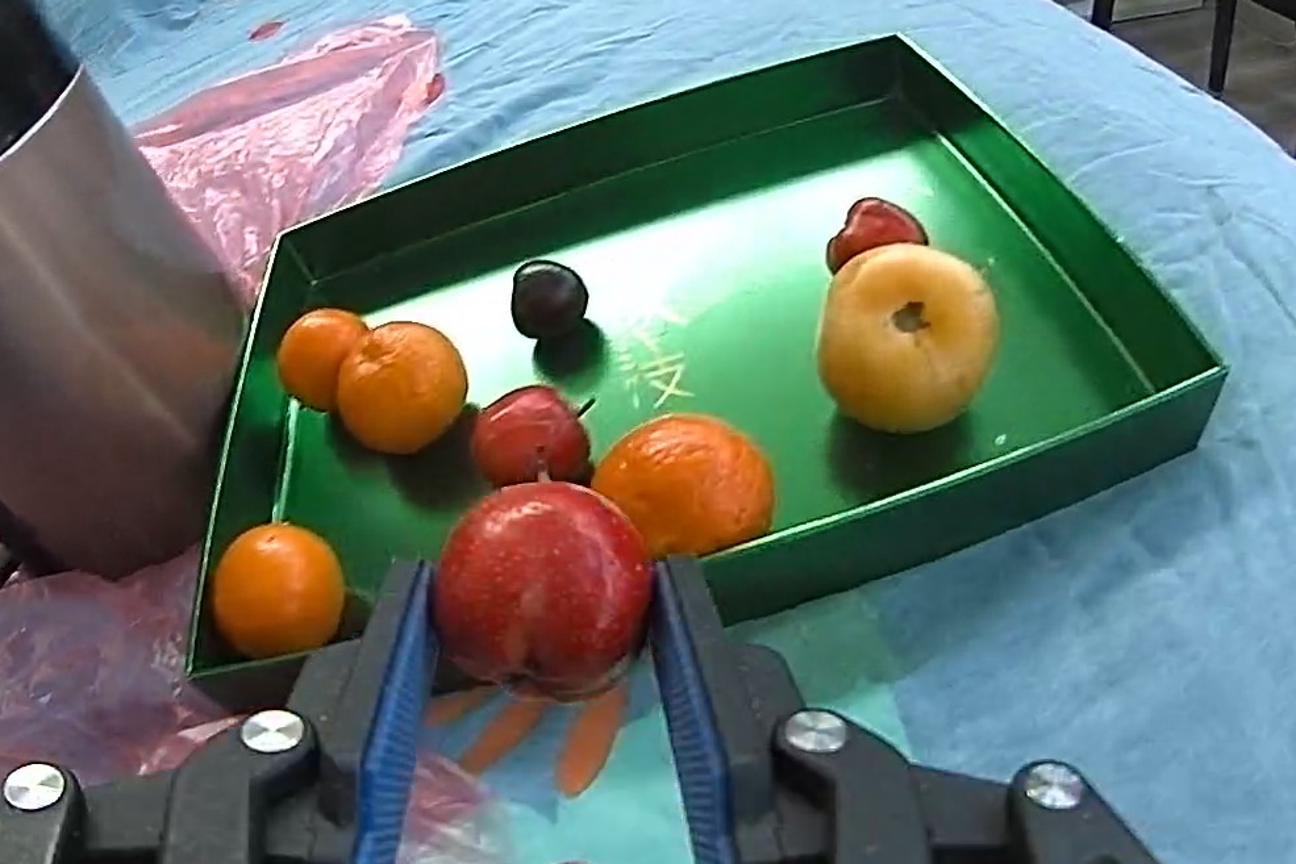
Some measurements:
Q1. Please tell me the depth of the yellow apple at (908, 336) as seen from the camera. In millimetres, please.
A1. approx. 195 mm

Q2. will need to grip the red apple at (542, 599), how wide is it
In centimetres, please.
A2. approx. 3.1 cm

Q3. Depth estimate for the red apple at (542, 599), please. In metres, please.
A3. approx. 0.105 m

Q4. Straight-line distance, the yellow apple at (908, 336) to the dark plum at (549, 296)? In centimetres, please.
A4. approx. 12.6 cm

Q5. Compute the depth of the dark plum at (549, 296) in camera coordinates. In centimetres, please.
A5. approx. 28.0 cm

